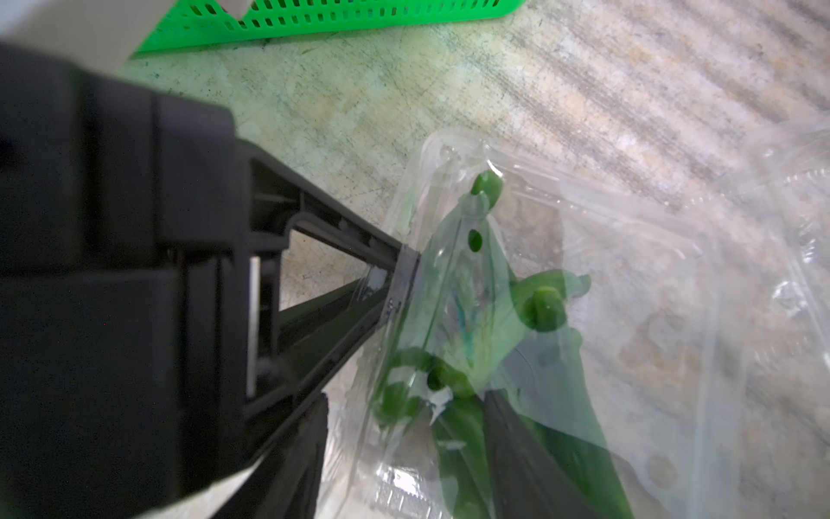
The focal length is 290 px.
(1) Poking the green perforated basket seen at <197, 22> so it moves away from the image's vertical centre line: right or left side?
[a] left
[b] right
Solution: b
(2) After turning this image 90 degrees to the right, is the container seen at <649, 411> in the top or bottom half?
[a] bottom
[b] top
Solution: a
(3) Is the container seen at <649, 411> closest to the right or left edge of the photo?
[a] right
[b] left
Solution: a
